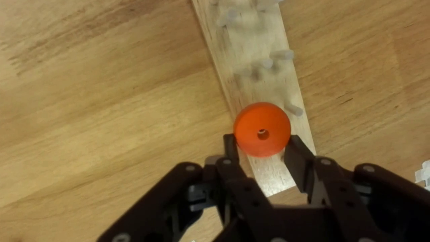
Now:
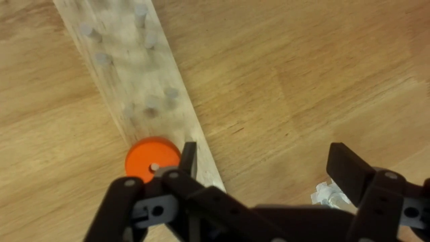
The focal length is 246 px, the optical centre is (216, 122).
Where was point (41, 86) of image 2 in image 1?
[173, 56]
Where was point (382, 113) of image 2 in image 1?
out of view
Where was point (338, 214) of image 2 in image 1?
on the gripper
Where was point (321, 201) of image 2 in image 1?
[426, 180]
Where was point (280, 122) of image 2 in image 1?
[391, 93]
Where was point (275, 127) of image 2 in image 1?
[385, 98]
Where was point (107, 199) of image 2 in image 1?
on the gripper
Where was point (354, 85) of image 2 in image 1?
out of view
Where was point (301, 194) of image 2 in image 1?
[405, 170]
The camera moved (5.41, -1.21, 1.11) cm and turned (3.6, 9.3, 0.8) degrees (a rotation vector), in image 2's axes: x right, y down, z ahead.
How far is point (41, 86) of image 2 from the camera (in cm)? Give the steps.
Same point in image 1: (173, 56)
Lens distortion: small
With the camera's turn undone = (173, 56) rotated by (-3.6, -9.3, -0.8) degrees = (130, 71)
Parallax in x = 130 − 41 = 89 px
Pixels from centre = 130 − 216 = -86 px
Depth = (focal length × move right − pixels from centre × move ahead) / parallax = (246 × 5.41 − (-86) × 1.11) / 89 = (1330.86 − (-95.46)) / 89 = 1426.32 / 89 = 16.0 cm
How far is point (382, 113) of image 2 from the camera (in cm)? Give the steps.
Same point in image 1: out of view, so can't triangulate
Depth ≈ 25.1 cm
